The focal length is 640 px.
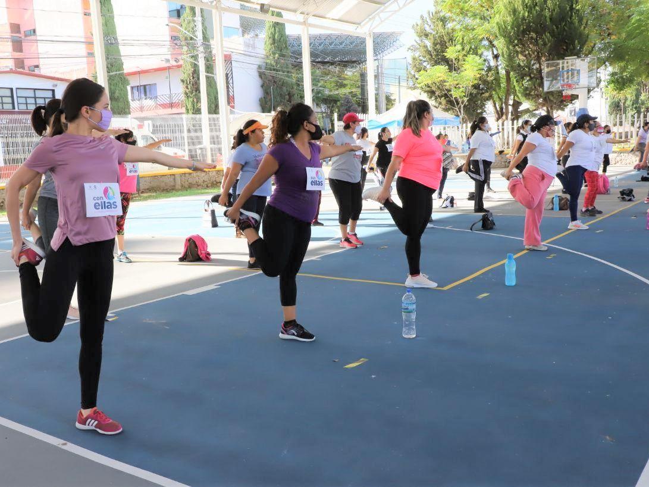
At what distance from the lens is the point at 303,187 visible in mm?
4854

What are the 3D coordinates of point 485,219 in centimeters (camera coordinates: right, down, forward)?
(265, -39, 1053)

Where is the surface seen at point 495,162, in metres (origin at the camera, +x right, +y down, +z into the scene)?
(7.27, -3.42, 27.12)

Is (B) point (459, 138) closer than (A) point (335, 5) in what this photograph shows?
No

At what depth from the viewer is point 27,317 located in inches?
135

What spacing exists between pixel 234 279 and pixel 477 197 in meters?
6.77

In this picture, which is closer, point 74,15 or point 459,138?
point 459,138

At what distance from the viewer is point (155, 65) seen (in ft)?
177

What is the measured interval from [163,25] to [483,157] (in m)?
47.8

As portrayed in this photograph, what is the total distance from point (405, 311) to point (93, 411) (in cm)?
240

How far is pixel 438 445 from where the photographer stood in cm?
331

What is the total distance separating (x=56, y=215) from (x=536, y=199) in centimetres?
571

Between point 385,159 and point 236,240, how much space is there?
3086 millimetres

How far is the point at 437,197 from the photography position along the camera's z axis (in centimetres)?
1616

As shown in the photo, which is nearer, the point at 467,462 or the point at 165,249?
the point at 467,462

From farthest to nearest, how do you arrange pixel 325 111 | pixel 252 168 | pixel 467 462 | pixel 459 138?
pixel 325 111 > pixel 459 138 > pixel 252 168 > pixel 467 462

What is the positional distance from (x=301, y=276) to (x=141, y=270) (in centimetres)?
223

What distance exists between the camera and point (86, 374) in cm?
363

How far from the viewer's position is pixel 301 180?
190 inches

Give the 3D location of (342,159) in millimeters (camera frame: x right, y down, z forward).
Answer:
(254, -1181, 9090)

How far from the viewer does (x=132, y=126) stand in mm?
21138

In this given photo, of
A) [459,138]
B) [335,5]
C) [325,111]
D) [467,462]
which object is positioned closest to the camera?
[467,462]

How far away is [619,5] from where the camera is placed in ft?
101
